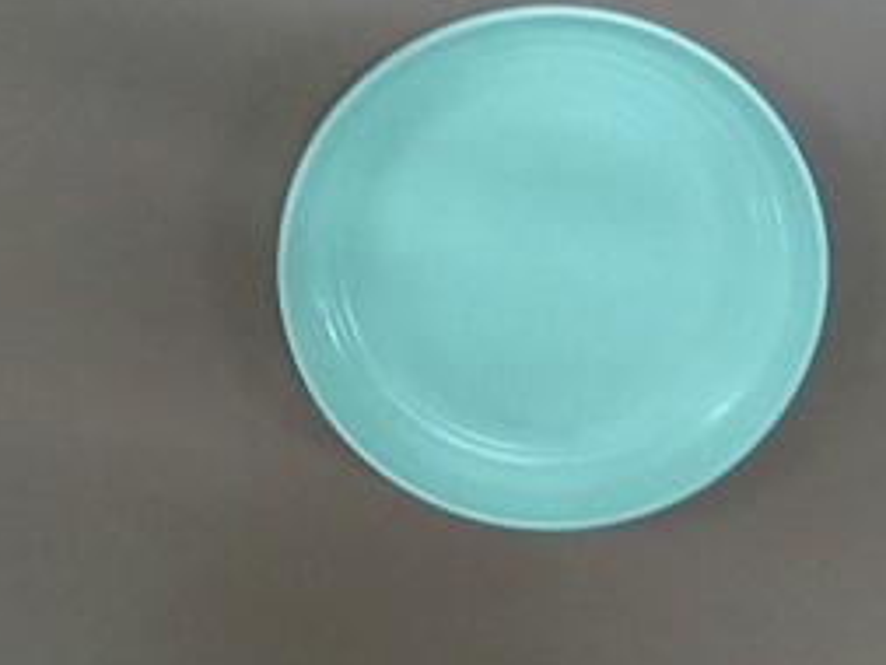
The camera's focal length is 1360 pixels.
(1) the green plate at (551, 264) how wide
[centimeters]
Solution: I'd say 19.6cm.
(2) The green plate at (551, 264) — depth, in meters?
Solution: 0.509m from the camera.
